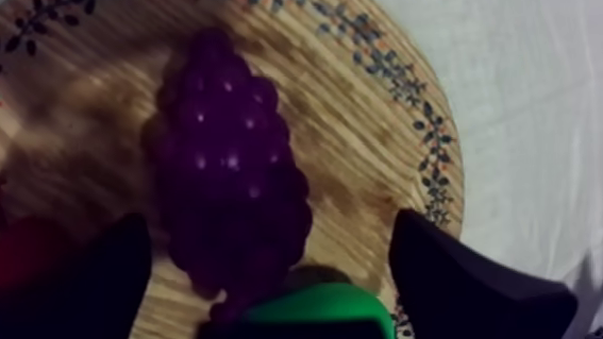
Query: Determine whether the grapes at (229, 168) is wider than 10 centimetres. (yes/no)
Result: No.
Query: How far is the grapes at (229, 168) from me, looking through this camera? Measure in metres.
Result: I'd estimate 0.160 metres.
